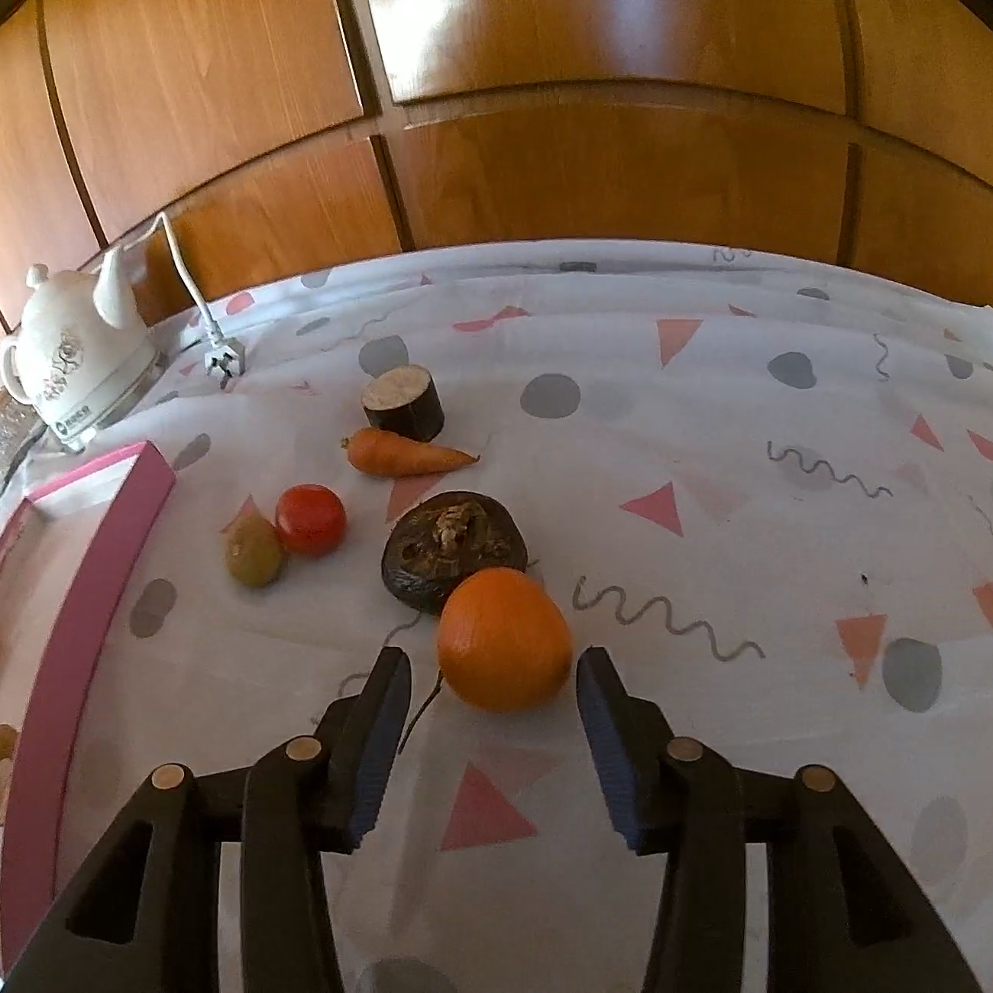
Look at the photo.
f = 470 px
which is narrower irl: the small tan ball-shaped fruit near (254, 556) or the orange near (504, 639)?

small tan ball-shaped fruit

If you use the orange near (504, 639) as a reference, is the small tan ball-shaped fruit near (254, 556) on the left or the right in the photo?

left

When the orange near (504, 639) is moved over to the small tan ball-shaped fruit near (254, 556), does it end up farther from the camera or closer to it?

farther

